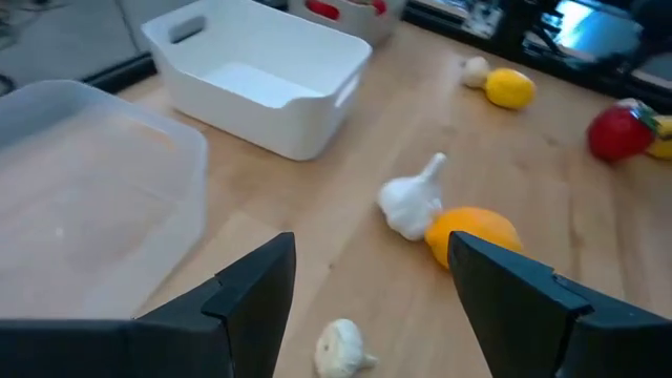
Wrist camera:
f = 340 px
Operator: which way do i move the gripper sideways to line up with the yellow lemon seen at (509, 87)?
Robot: right
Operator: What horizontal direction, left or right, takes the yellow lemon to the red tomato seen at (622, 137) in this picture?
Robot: right
